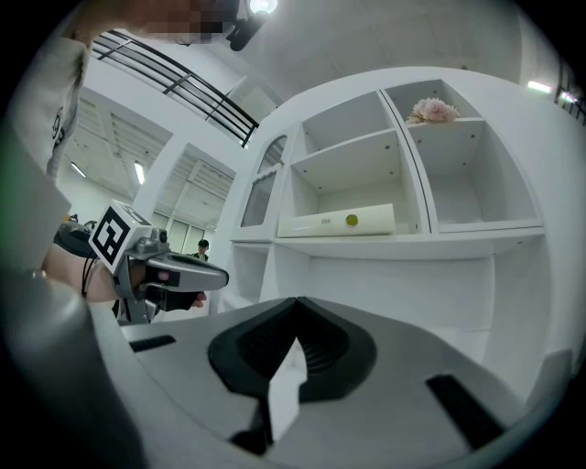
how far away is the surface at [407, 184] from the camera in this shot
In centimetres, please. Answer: 30.5 centimetres or so.
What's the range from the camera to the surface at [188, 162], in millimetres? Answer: It's about 1883 millimetres away.
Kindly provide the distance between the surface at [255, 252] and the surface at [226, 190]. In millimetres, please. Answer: I get 2460 millimetres.
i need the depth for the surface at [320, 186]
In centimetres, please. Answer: Around 60.8 centimetres.
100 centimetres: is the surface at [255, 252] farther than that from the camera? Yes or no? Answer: No
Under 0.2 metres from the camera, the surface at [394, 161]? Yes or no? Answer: No
